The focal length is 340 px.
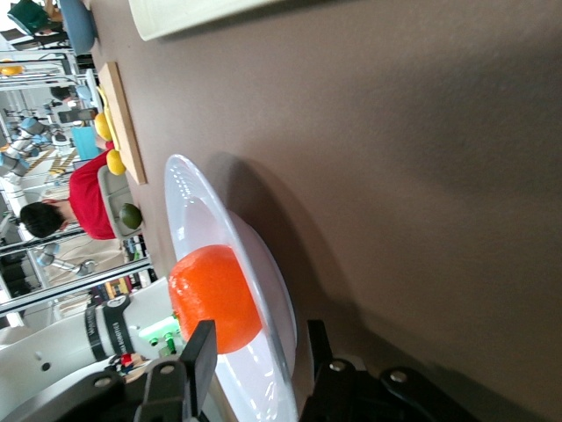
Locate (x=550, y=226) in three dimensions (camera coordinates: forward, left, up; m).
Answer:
(0.073, -0.058, -0.003)

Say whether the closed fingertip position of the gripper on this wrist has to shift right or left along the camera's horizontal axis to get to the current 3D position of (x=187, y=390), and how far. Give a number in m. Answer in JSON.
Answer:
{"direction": "left", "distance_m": 0.020}

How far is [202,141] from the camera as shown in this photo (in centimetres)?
28.0

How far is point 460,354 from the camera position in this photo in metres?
0.103

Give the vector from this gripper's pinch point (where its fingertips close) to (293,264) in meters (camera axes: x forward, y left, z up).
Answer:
(0.025, -0.017, 0.031)

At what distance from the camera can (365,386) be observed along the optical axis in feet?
0.365

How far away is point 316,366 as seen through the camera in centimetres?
12.5

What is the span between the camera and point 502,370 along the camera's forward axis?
0.092 meters

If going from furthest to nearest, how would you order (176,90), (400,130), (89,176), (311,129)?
(89,176) → (176,90) → (311,129) → (400,130)

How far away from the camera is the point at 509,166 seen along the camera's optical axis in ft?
0.252

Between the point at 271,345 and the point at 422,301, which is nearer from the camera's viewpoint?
the point at 422,301

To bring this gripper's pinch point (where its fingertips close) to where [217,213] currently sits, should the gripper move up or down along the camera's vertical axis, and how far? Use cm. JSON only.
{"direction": "up", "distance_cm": 5.9}

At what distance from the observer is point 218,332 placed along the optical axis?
0.185m

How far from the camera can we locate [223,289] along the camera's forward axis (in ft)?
0.609

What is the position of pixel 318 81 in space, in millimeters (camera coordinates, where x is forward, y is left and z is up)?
(128, -13, 50)

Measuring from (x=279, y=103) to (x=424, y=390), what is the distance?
0.413 feet

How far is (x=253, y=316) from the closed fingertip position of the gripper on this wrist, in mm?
29

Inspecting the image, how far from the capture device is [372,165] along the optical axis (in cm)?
11.5

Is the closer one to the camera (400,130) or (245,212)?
(400,130)

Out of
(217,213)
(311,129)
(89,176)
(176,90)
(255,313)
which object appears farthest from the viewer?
(89,176)

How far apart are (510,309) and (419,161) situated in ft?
0.148

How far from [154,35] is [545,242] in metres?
0.286

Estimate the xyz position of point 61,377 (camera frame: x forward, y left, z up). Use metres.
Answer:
(0.643, 0.424, -0.315)

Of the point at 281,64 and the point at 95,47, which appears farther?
the point at 95,47

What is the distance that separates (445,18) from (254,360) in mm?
251

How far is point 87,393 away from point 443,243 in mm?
114
